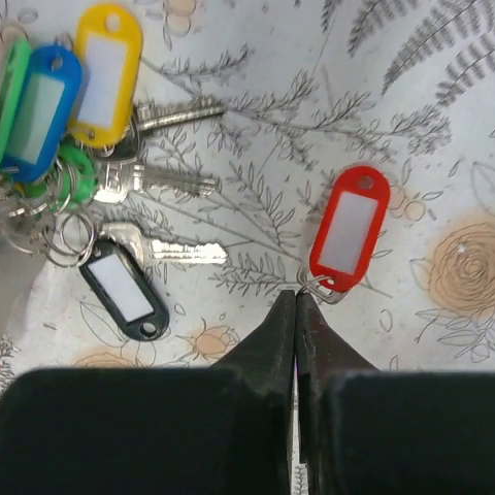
(1) Wiping the photo from its right edge toward its left edge, which gets reached sooner, the red-tagged key seen at (355,211) or the black-tagged key seen at (110,272)?
A: the black-tagged key
B: the red-tagged key
Solution: B
(2) If the black-tagged key seen at (110,272) were shoved straight toward the red-tagged key seen at (355,211), which way would it slide in the camera's view, left or right?
A: right
B: left
Solution: A
(3) If the picture were mirrored top-to-bottom, would the black-tagged key seen at (110,272) then sit nearer the top edge than the silver key seen at (120,177)?
A: yes
B: no
Solution: A
